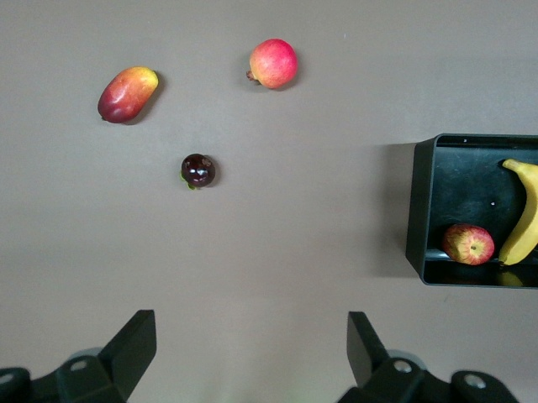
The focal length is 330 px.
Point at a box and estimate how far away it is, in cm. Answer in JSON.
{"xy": [462, 184], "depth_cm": 59.4}
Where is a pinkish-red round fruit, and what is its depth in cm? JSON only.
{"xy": [273, 59], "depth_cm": 51.2}
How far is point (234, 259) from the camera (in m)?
0.641
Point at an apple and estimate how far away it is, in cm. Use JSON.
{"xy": [467, 243], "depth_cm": 54.4}
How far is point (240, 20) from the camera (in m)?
0.573
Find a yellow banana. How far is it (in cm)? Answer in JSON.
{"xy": [522, 241], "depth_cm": 56.6}
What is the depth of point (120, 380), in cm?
11.7
